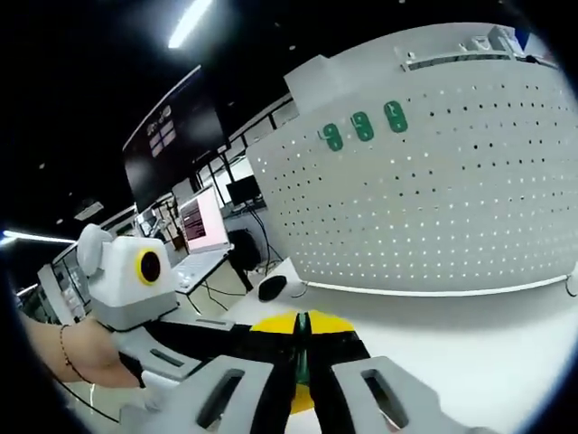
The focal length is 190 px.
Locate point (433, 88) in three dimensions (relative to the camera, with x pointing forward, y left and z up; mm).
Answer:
(152, -170, 170)

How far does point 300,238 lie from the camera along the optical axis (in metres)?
0.424

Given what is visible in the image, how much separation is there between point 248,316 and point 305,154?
406 millimetres

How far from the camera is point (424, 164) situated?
210 mm

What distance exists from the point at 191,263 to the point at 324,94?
2779 millimetres

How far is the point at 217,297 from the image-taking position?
2.023 m

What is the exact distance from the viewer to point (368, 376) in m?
0.047

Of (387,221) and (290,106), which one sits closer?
(387,221)

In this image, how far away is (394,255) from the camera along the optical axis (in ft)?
0.987

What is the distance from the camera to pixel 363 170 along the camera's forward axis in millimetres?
271

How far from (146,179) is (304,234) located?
709 millimetres

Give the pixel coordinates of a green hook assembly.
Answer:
[302,364]

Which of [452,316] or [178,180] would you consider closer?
[452,316]

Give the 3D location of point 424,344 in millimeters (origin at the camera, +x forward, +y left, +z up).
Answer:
(201, -192, -188)

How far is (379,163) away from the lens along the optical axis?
0.824ft

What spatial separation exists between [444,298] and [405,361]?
14.3 cm

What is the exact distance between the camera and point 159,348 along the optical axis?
0.234ft

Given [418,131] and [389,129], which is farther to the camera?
[389,129]
